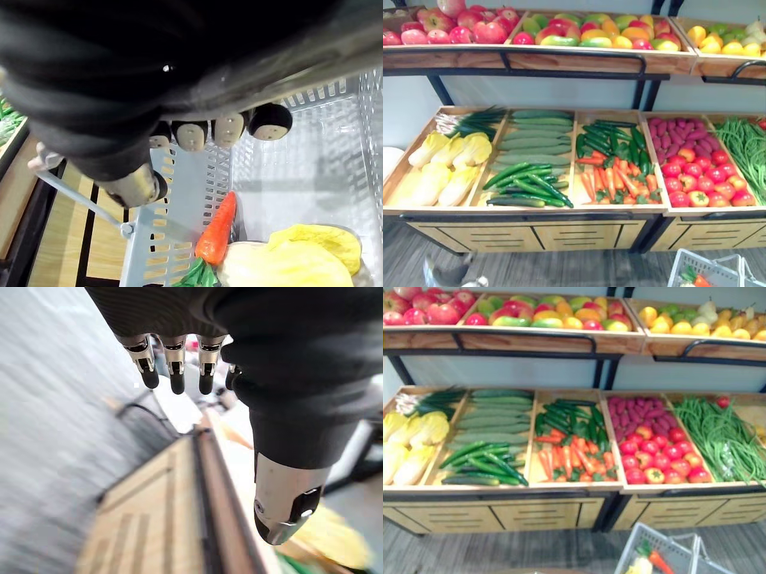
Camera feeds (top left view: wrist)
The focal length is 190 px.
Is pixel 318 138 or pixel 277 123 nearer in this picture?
pixel 277 123

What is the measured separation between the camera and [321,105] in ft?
1.027

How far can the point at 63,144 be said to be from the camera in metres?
0.059

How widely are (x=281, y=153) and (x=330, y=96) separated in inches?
4.37

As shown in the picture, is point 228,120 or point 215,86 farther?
point 228,120

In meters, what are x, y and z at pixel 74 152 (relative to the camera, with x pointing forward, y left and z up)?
(0.061, 0.037, -0.003)

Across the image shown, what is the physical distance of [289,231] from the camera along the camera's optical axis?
0.233m

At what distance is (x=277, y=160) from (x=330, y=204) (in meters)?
0.094

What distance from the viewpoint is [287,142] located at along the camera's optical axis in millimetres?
326

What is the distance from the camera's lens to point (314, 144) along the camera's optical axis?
0.303 m

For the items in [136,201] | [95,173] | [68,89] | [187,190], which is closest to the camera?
[68,89]

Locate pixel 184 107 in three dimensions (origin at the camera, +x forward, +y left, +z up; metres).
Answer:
(0.069, 0.003, 0.013)

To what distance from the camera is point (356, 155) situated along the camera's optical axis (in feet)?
0.874

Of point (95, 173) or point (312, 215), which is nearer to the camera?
point (95, 173)

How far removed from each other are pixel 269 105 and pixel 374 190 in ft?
0.785

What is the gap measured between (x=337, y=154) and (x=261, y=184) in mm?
115

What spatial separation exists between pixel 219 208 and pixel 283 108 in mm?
247

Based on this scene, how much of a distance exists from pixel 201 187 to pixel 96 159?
0.780 ft

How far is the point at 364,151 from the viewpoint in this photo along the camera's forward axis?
0.861 feet

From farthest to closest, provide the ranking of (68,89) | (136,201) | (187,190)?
(187,190) → (136,201) → (68,89)

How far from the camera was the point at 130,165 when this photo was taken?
7.4 centimetres

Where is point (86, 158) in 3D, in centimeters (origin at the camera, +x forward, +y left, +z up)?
(6.4, 3.5, -0.5)

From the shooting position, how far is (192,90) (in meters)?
0.065
